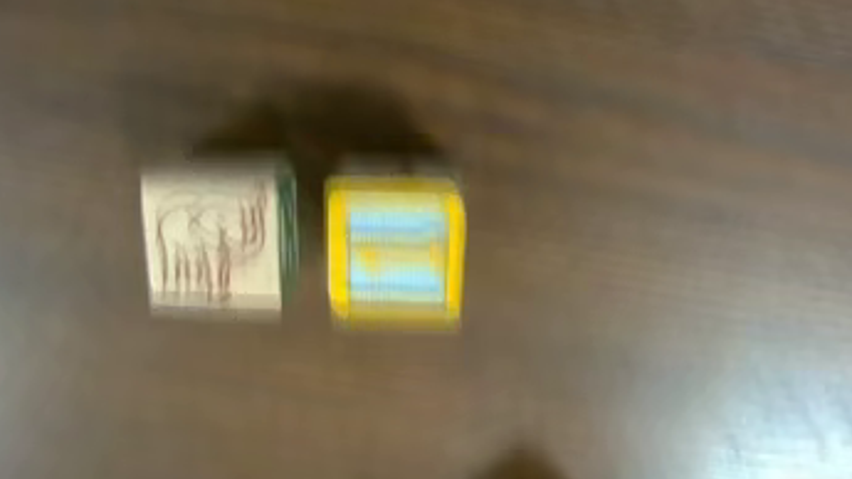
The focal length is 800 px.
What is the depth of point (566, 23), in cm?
19.0
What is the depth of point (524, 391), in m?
0.227
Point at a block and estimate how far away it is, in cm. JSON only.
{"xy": [218, 203], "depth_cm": 17.7}
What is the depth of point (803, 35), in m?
0.191
